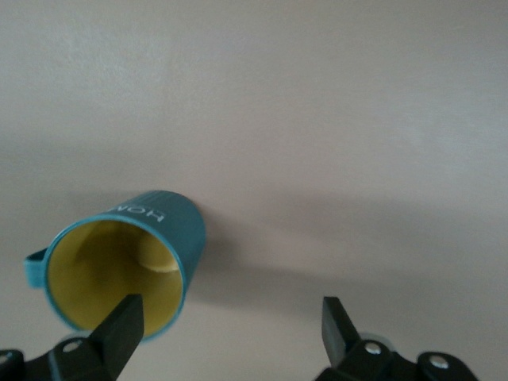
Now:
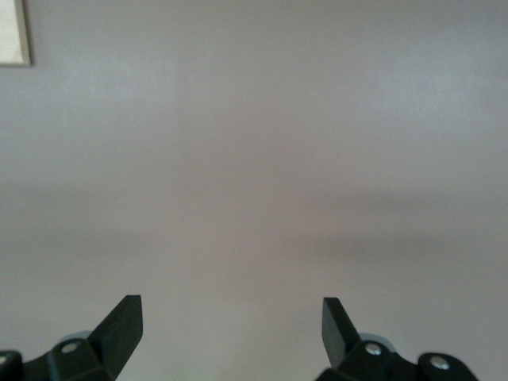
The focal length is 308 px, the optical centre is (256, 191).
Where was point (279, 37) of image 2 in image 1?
[375, 27]
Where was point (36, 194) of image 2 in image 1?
out of view
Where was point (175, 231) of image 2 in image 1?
hidden
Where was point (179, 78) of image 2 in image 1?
[167, 73]
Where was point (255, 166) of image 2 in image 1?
[282, 259]
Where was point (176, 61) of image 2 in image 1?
[166, 38]
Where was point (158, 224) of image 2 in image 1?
hidden
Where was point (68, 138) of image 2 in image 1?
out of view
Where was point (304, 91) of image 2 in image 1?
[402, 139]
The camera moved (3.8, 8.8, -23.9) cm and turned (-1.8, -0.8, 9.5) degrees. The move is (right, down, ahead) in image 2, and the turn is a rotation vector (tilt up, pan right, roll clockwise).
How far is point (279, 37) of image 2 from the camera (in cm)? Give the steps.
Same point in image 1: (375, 27)
Lens distortion: small
Without the rotation = (375, 27) rotated by (1.8, 0.8, -9.5) degrees = (352, -5)
Shift in x = 352 - 279 = 73 px
Pixels from centre = 352 - 256 = 96 px
Depth = (focal length * move right - pixels from centre * move ahead) / shift = (308 * 3.8 - 96 * (-23.9)) / 73 = (1170.4 - (-2294.4)) / 73 = 3464.8 / 73 = 47.5 cm
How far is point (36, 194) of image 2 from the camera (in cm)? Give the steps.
Same point in image 1: out of view, so can't triangulate
Depth ~ 52.0 cm
